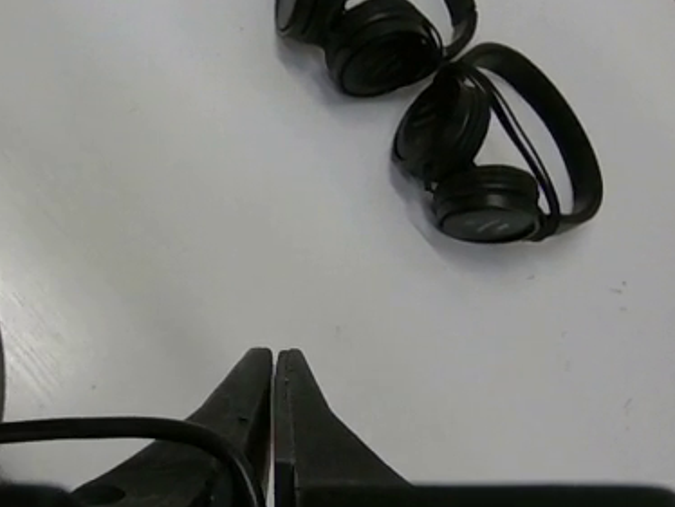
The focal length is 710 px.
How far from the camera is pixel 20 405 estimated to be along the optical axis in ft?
1.168

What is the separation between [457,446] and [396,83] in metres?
0.246

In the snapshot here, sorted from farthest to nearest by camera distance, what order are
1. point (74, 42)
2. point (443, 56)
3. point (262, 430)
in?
point (443, 56)
point (74, 42)
point (262, 430)

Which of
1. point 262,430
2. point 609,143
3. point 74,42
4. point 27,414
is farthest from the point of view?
point 609,143

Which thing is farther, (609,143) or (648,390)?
(609,143)

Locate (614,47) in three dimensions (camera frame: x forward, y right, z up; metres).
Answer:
(0.634, 0.242, 0.180)

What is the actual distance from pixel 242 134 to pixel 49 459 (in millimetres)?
227

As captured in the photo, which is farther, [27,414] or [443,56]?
[443,56]

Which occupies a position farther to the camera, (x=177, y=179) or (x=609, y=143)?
(x=609, y=143)

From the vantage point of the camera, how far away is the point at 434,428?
1.476 feet

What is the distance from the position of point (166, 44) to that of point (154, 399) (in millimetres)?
226

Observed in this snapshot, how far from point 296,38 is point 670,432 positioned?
39.2 centimetres

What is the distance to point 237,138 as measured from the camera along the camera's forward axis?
0.454 metres

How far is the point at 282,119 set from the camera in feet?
1.549

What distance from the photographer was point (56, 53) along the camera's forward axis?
1.381ft

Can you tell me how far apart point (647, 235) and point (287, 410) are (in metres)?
0.543

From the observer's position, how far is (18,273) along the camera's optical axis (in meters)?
0.375

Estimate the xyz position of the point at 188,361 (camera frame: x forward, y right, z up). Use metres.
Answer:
(0.399, -0.085, -0.062)

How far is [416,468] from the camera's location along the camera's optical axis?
43.7cm

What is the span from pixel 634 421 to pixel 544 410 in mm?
81

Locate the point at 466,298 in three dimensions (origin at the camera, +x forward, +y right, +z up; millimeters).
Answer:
(489, 88, -31)

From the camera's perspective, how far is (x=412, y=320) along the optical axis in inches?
18.38

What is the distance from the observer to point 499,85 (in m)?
0.560
